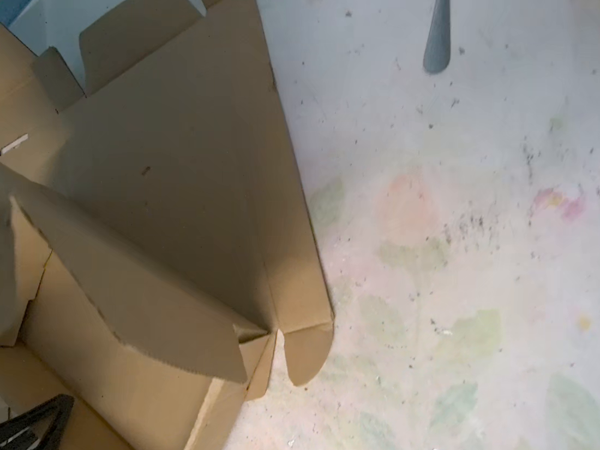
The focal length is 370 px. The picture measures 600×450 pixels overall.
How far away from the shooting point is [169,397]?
340mm

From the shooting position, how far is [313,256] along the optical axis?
0.290 m

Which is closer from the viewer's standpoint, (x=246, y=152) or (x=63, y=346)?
(x=246, y=152)

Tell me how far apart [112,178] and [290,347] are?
249mm

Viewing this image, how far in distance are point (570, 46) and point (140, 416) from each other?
442mm

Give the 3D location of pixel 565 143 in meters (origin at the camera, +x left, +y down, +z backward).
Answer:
(-0.165, -0.046, -0.222)

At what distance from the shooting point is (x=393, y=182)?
0.878ft

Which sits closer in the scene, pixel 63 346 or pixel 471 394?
pixel 471 394

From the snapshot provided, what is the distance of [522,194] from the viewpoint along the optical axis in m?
0.230

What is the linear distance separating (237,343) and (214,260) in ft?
0.311

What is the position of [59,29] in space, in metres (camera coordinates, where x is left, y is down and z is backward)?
(0.262, -0.197, -0.451)

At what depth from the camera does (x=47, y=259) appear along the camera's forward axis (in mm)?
425

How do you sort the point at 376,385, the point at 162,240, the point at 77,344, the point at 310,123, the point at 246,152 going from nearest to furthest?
the point at 376,385 → the point at 310,123 → the point at 246,152 → the point at 162,240 → the point at 77,344

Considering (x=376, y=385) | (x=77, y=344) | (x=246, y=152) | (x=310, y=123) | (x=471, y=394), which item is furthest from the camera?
(x=77, y=344)

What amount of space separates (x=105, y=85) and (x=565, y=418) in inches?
18.78

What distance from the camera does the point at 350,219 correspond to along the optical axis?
280 mm

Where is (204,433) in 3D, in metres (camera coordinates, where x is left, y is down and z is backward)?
(0.070, 0.146, -0.268)

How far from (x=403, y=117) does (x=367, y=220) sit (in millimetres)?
73

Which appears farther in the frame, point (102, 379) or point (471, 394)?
point (102, 379)

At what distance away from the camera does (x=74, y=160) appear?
0.423m

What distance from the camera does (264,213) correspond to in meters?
0.314

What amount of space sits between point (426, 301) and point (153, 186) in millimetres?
270

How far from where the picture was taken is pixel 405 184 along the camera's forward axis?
26.4 cm
